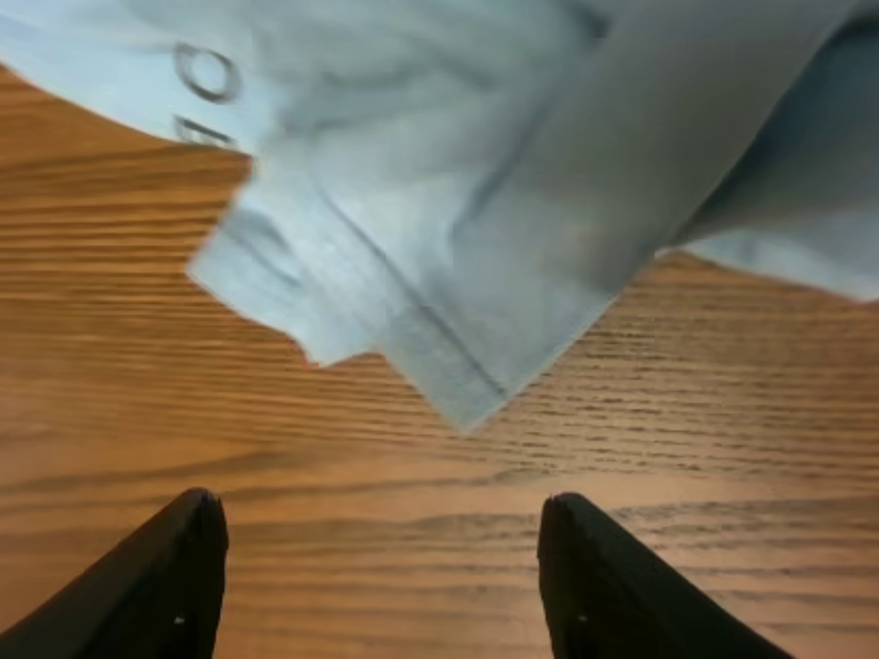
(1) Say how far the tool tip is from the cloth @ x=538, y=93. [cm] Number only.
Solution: 9.8
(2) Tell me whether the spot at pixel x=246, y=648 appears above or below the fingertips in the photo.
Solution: below
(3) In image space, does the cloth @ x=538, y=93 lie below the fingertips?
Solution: no
